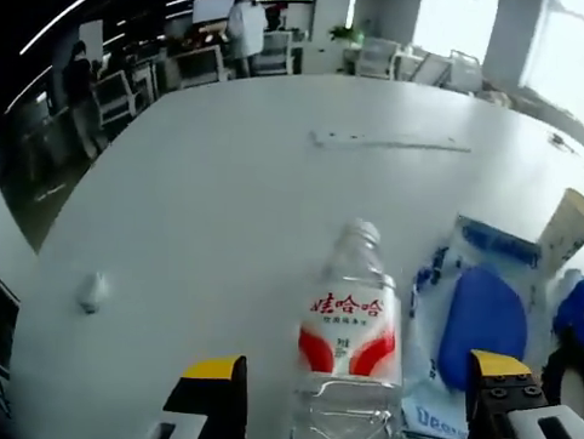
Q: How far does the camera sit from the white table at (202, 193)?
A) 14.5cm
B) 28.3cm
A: B) 28.3cm
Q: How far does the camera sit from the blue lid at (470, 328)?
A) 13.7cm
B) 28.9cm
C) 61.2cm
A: A) 13.7cm
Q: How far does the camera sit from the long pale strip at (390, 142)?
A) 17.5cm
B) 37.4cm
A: B) 37.4cm
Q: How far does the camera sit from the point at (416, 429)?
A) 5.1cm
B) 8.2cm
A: B) 8.2cm
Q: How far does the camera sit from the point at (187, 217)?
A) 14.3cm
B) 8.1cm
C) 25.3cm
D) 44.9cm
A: C) 25.3cm
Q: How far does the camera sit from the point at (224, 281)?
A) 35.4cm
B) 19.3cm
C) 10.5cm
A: B) 19.3cm
